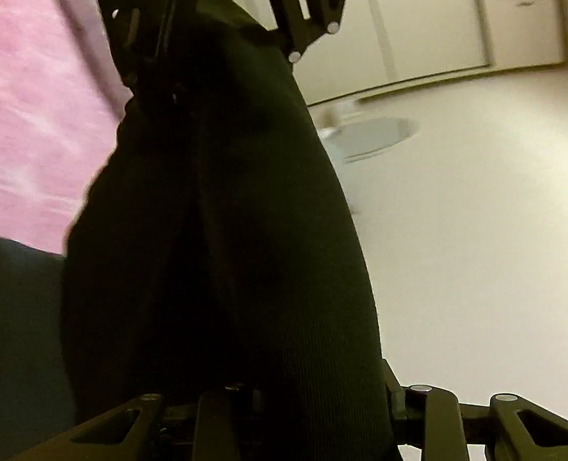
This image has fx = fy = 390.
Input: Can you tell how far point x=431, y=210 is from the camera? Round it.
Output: 1.09 m
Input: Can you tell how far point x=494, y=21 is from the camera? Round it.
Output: 1.73 m
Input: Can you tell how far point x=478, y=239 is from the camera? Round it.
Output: 0.92 m
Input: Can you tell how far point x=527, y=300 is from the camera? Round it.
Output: 0.72 m
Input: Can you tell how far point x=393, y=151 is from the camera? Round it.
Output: 1.46 m
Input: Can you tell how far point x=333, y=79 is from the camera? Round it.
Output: 2.05 m
